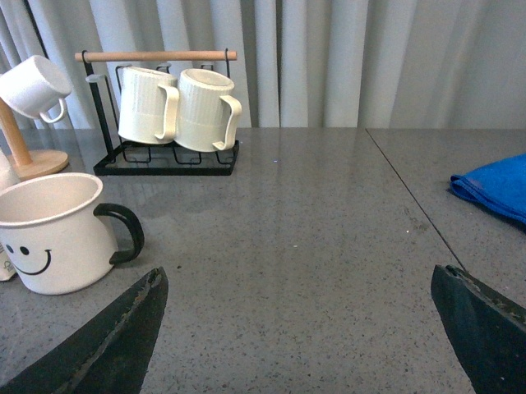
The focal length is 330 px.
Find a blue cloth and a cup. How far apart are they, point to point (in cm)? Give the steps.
Blue cloth: pixel (493, 189), depth ≈ 43.4 cm
Cup: pixel (53, 234), depth ≈ 26.9 cm
Gap across the image ≈ 48.4 cm
Depth gap = 43.4 − 26.9 = 16.5 cm
Straight-line distance = √(gap across the image² + depth gap²) = √(48.4² + 16.5²) = 51.1 cm
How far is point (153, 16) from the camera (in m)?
0.66
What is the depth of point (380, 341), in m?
0.26
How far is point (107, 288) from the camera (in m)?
0.31
